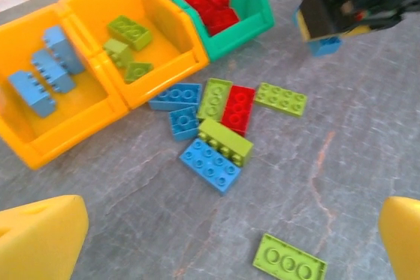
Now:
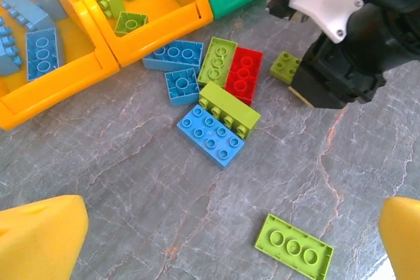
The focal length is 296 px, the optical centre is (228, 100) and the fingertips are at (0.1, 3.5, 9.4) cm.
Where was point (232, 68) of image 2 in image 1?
[228, 104]
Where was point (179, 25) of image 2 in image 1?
[180, 70]
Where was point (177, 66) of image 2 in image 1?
[179, 106]
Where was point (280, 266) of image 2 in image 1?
out of view
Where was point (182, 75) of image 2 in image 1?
[184, 113]
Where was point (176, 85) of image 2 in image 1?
[179, 122]
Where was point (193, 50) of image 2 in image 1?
[192, 91]
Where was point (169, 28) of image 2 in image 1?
[171, 73]
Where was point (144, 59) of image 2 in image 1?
[150, 102]
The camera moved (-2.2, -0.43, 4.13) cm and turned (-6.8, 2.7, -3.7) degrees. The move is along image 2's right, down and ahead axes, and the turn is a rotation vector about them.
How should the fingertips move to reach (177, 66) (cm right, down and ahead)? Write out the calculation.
Same point in image 1: (179, 106)
Lens distortion: small
With the camera's turn undone = (179, 106) rotated by (6.8, -2.7, 3.7) degrees = (165, 67)
Disparity in x = 165 - 177 = -12 px
Pixels from centre = 165 - 228 = -63 px
Depth = (focal length × move right - pixels from centre × move ahead) / disparity = (296 × (-2.2) - (-63) × 4.13) / (-12) = (-651.2 - (-260.19)) / (-12) = -391.01 / (-12) = 32.6 cm
Right of the camera = (x - centre x) × depth / focal length = (177 - 228) × 32.6 / 296 = -5.6 cm
Down from the camera = (y - centre y) × depth / focal length = (66 - 100) × 32.6 / 296 = -3.7 cm
Offset = (right, down, depth) - fingertips = (-5.6, -3.7, 32.6) - (0.1, 3.5, 9.4) = (-5.7, -7.2, 23.2) cm
Is that point where the fingertips would close? no
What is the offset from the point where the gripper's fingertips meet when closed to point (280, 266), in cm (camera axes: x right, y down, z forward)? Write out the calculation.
Same point in image 1: out of view, so can't triangulate
Estimated depth ≈ 26.1 cm
Right of the camera ≈ 4.6 cm
Down from the camera ≈ 14.8 cm
Offset = (right, down, depth) - fingertips = (4.6, 14.8, 26.1) - (0.1, 3.5, 9.4) = (4.5, 11.3, 16.7) cm
Is that point where the fingertips would close? no
